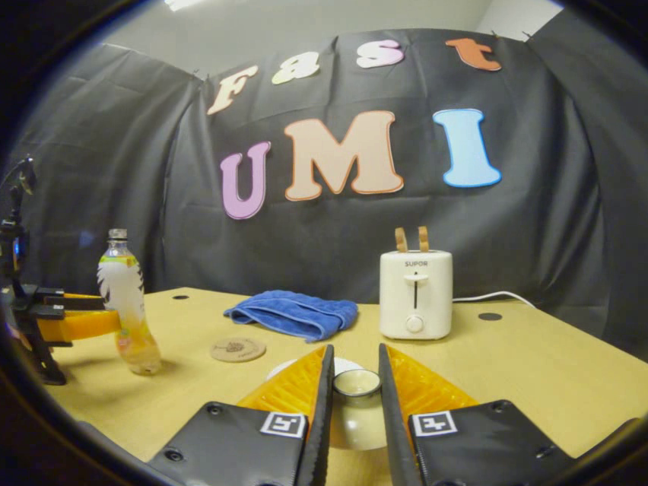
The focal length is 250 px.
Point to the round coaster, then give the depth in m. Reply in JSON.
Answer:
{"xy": [238, 349], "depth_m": 0.382}

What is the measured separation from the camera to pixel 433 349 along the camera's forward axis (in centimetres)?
36.5

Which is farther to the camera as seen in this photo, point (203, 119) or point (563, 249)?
point (203, 119)

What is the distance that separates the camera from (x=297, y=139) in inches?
34.30

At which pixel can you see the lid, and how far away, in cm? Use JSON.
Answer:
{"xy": [357, 382], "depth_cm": 11.5}

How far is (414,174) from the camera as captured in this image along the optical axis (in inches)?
28.58

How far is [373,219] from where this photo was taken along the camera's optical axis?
30.38 inches

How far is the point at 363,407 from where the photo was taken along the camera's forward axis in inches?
4.11

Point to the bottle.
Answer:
(128, 313)

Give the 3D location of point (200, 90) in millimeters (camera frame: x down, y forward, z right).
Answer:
(-1157, 1205, -892)

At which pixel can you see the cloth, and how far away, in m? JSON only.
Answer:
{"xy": [292, 313], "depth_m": 0.511}

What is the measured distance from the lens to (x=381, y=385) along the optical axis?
0.11 meters

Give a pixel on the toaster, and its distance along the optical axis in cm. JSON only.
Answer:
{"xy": [415, 294], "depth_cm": 40.2}

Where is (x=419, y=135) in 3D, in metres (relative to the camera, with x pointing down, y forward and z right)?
(-0.425, 0.716, 0.312)

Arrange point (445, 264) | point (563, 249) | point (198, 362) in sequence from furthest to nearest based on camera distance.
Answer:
point (563, 249)
point (445, 264)
point (198, 362)

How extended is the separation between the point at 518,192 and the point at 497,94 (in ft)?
1.54

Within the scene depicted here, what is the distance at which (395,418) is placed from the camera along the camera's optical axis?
6.5 centimetres

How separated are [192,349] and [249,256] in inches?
23.91

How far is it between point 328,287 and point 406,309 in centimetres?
45.1

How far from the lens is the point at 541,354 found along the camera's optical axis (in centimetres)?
23.7

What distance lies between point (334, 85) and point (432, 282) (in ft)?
3.13

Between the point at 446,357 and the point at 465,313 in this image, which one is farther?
the point at 465,313
